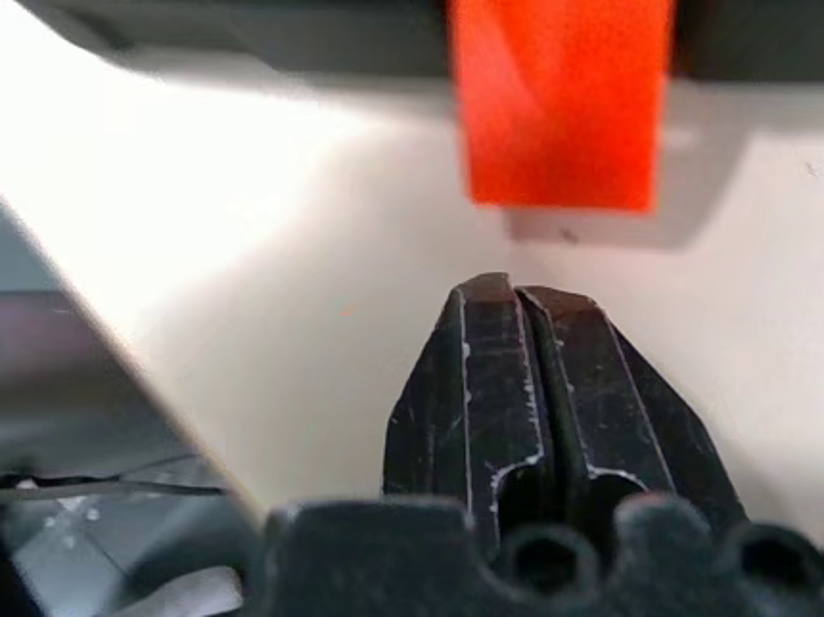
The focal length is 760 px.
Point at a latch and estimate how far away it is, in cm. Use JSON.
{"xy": [560, 56], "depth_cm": 8.5}
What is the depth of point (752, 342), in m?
0.108
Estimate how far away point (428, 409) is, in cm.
6.9
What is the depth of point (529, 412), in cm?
6.6
